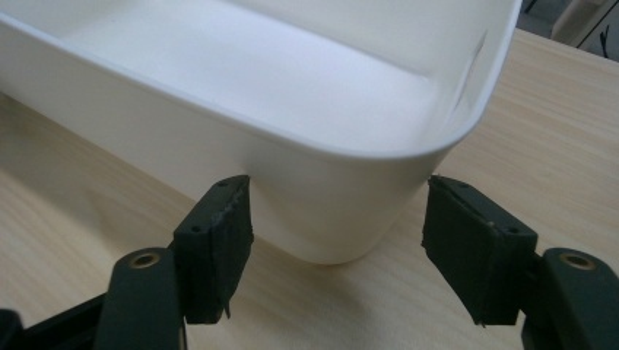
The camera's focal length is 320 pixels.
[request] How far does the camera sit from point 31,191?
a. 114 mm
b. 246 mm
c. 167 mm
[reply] c
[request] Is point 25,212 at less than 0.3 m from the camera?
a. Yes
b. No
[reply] a
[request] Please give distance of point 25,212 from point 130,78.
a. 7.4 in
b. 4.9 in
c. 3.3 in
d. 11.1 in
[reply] b
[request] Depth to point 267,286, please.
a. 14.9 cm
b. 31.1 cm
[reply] a
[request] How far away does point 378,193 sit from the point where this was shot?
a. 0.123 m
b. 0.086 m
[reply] b
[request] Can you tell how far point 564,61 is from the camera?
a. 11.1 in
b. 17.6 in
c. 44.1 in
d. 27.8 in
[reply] a
